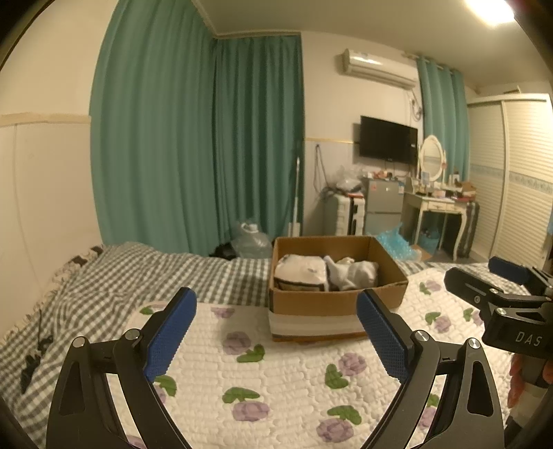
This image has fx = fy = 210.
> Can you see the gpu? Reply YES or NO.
NO
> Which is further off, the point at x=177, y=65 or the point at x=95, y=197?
The point at x=177, y=65
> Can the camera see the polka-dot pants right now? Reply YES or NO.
NO
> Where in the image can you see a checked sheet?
x=103, y=286
